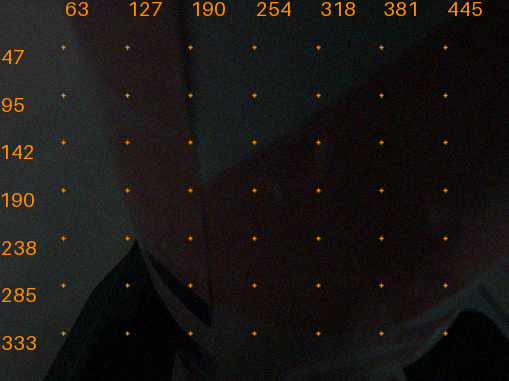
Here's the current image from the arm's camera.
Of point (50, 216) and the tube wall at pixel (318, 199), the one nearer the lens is the tube wall at pixel (318, 199).
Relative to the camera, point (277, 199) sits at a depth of 48 millimetres.
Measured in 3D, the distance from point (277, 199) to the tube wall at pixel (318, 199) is 6 millimetres.
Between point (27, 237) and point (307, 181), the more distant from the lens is point (27, 237).
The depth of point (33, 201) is 136 millimetres.
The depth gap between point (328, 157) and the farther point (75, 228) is 81 millimetres.
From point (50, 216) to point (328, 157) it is 129 millimetres.
